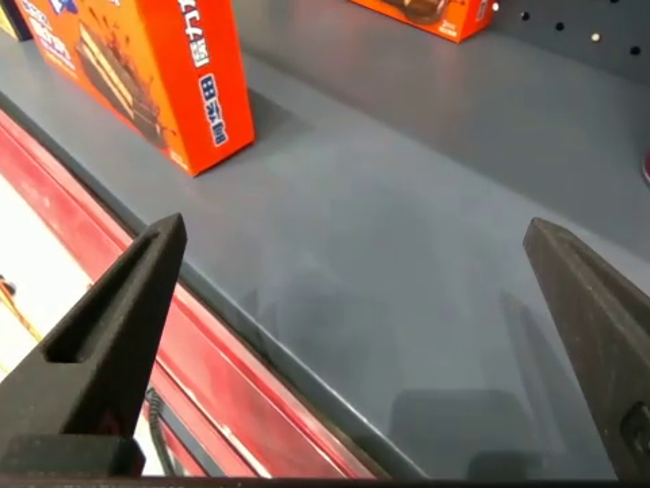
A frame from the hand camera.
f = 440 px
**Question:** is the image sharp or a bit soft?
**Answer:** It's a bit soft, with fine detail and small print slightly blurred.

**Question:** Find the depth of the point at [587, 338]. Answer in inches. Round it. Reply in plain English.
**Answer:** The point at [587, 338] sits 4 inches from the camera.

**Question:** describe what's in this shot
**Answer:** A gripper's two dark fingers are open over a mostly empty grey shelf with a red front edge, with orange snack boxes toward the top of the view.

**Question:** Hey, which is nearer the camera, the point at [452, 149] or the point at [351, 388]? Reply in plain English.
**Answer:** Measured from the camera, the closer of the point at [452, 149] and the point at [351, 388] is the point at [351, 388].

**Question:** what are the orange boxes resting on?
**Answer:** They're resting on the grey shelf surface.

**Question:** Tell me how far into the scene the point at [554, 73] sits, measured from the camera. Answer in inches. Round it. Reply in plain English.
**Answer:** The camera sees the point at [554, 73] at a depth of 12 inches.

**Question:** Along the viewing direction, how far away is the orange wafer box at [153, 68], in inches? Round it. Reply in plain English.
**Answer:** The scene depth at the orange wafer box at [153, 68] is 8 inches.

